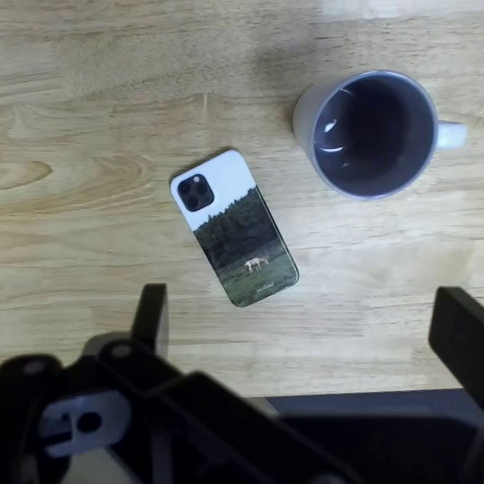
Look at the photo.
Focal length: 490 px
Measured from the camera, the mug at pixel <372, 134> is 16.9 inches away.
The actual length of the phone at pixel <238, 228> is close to 6.0 inches.
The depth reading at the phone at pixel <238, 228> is 18.5 inches.
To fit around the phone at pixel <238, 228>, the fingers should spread 2.9 inches.
